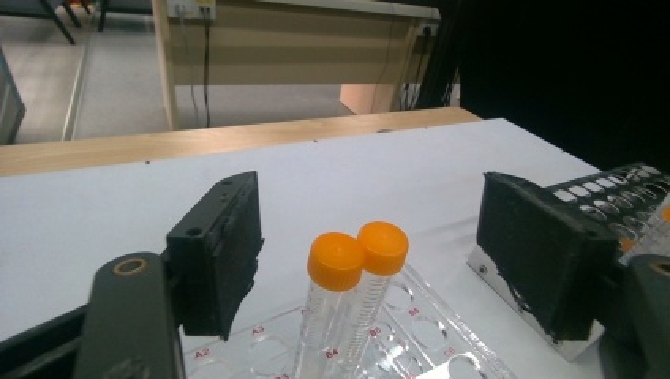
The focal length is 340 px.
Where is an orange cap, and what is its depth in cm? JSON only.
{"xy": [383, 239], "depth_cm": 13.6}
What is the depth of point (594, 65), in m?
1.003
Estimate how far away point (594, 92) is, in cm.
101.2
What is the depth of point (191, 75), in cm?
141.4
